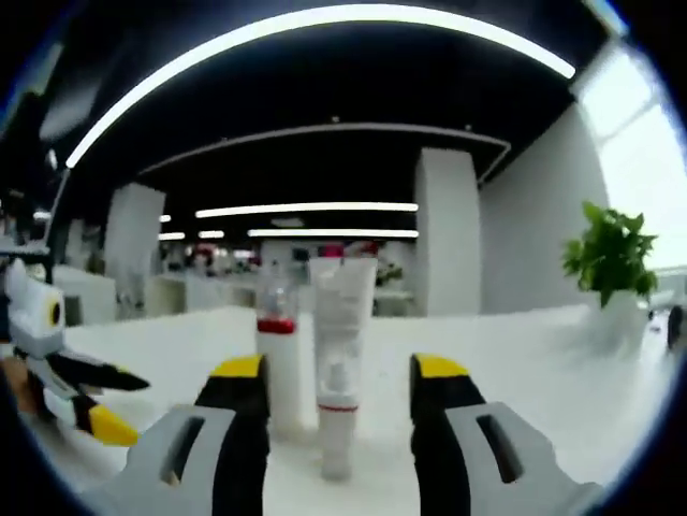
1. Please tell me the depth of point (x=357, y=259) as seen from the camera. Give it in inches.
8.1 inches
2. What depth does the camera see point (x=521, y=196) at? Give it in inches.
89.0 inches
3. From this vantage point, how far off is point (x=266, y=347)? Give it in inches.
7.5 inches
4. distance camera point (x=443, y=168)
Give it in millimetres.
2570 millimetres
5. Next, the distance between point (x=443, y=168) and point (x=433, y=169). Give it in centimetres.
15.1 centimetres
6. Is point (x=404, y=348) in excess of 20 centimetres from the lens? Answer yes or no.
yes
